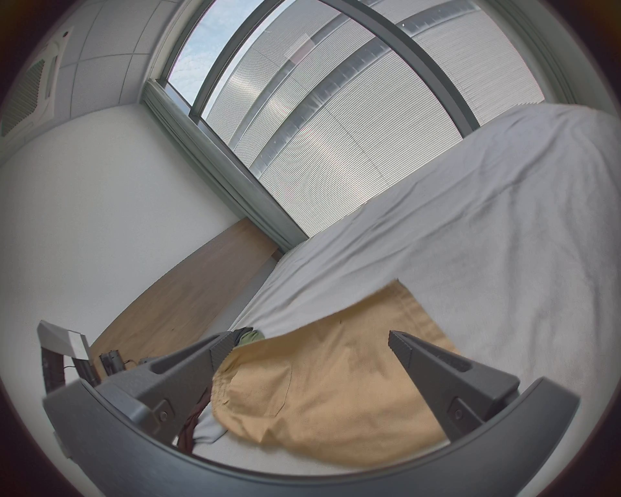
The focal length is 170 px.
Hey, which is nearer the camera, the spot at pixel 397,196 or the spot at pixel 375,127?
The spot at pixel 397,196.

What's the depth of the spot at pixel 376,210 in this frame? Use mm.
About 714 millimeters.

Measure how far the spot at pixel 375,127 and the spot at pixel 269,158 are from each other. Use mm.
About 774 millimeters.

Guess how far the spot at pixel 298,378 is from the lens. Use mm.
About 259 millimeters.

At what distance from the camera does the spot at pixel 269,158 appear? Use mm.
About 1170 millimeters.

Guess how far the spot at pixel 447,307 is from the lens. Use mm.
About 184 millimeters.

